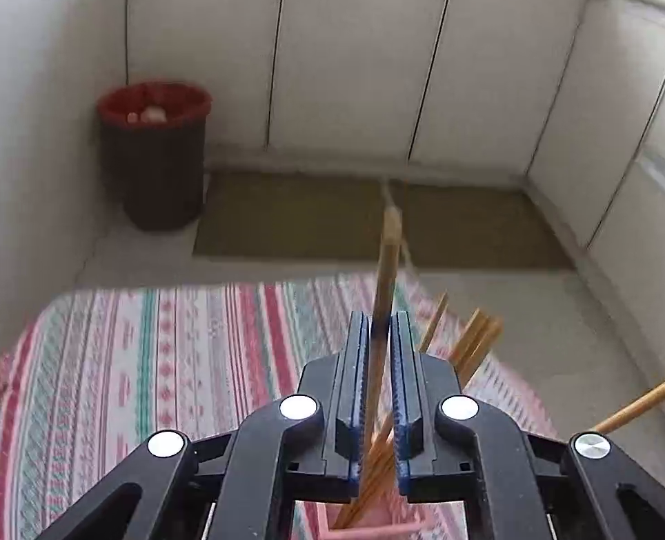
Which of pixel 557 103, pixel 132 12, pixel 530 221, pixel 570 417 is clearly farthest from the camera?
pixel 530 221

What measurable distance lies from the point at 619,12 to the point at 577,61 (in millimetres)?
221

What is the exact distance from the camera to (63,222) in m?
0.75

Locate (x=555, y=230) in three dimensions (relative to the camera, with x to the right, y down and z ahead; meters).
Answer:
(0.679, -0.109, 1.171)

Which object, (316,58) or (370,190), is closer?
(316,58)

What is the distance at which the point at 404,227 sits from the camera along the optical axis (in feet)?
3.70

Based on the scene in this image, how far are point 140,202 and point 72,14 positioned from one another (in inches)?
18.22

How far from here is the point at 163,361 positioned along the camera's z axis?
0.44 m

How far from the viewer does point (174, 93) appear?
95.0 centimetres

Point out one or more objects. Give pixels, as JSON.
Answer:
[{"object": "wooden chopstick", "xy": [386, 274]}]

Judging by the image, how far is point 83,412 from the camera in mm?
376

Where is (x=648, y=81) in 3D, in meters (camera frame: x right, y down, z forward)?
(0.710, -0.412, 0.694)

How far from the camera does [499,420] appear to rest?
0.07 meters

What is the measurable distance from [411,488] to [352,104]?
112.6 cm

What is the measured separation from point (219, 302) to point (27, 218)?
43.1 centimetres

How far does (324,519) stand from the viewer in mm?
254

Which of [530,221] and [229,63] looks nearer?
[229,63]

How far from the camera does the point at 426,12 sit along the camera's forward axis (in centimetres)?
90.4
